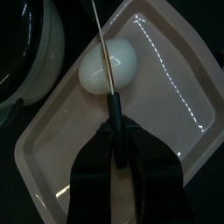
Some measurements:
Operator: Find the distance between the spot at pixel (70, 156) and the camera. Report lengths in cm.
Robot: ~16.1 cm
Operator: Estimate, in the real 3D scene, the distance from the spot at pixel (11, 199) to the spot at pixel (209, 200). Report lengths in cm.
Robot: ~23.1 cm
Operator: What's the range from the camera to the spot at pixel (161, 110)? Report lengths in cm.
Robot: ~15.0 cm
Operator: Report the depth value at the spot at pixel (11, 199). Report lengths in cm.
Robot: ~17.2 cm
